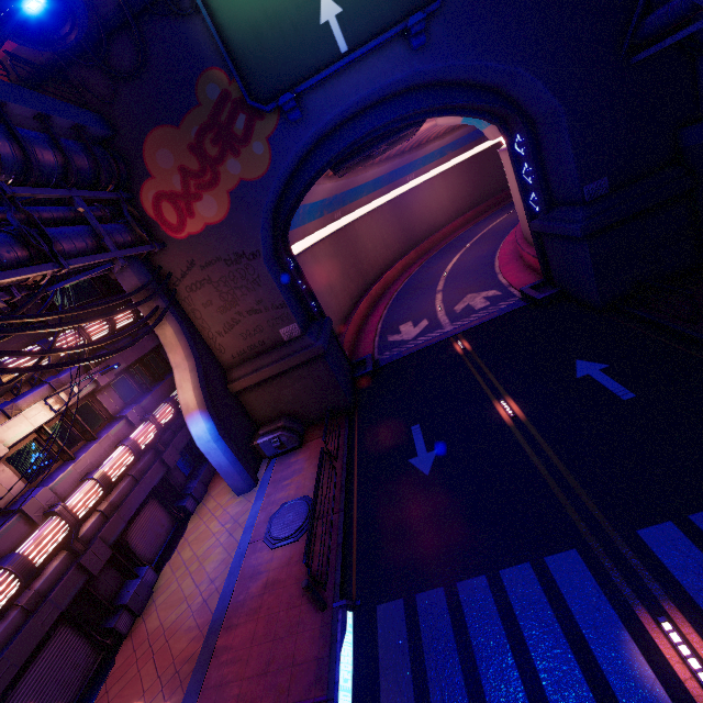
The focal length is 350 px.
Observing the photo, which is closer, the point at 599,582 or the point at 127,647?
the point at 599,582

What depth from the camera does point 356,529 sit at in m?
11.4

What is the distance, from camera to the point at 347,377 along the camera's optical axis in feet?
64.4

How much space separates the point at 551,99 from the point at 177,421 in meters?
21.7

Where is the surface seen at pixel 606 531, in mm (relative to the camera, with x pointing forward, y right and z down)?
(8070, 5864, 4123)

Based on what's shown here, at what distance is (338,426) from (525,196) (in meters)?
15.6

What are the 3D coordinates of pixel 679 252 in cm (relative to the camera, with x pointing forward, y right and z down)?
(1477, 1378, -418)

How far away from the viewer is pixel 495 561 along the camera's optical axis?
28.2 ft

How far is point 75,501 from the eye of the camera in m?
11.3

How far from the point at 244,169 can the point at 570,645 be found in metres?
17.3

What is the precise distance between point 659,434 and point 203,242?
17.5 m

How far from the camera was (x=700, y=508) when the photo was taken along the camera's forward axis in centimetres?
764

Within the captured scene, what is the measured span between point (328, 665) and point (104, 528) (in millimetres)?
9221

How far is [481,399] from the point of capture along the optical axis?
46.8 ft

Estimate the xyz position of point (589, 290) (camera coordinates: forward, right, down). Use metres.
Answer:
(16.06, 10.87, -2.79)

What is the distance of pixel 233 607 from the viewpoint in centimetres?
1066

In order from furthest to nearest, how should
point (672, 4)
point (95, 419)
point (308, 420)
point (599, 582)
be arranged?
point (308, 420) → point (95, 419) → point (672, 4) → point (599, 582)

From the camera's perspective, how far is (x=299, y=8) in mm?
11852

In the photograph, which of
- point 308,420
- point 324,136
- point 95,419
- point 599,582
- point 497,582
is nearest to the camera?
point 599,582

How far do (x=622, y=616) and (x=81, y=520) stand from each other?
1478 cm

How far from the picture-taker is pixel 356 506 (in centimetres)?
1225

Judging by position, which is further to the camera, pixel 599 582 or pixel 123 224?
pixel 123 224

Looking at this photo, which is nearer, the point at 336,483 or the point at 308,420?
the point at 336,483
